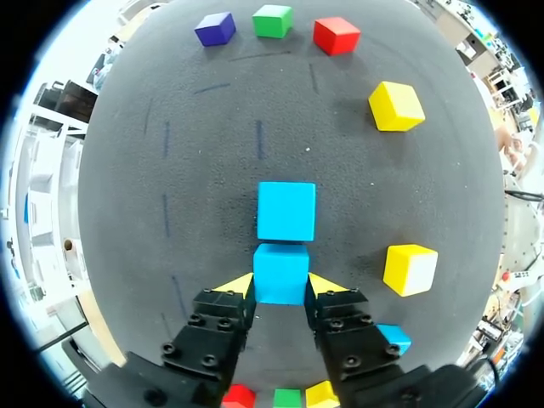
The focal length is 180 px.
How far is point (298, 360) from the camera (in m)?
0.122
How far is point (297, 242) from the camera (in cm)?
12.1
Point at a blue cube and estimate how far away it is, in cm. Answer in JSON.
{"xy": [280, 274], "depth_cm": 9.5}
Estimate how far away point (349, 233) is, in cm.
11.9
